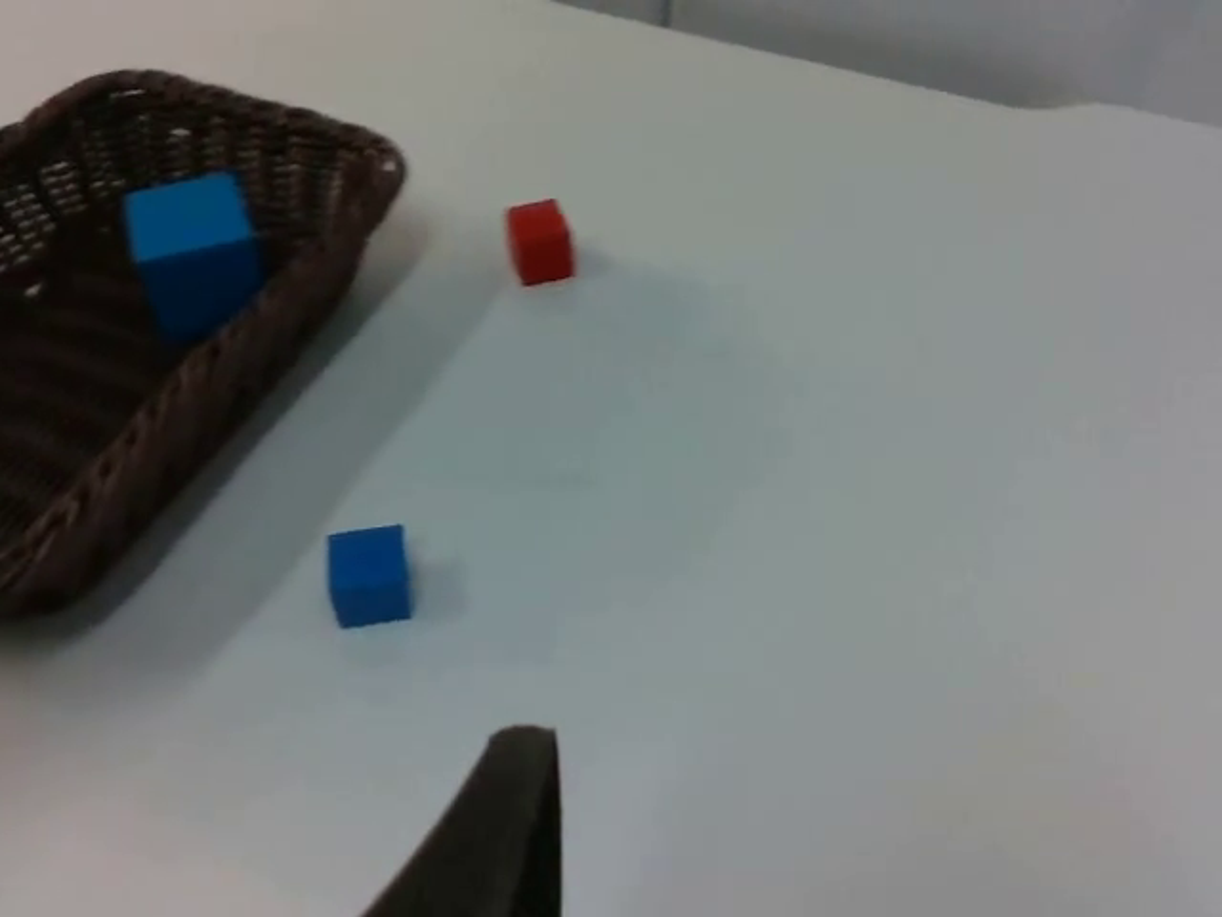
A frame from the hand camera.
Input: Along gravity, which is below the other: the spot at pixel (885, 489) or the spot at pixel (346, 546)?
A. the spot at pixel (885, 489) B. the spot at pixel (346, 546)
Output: A
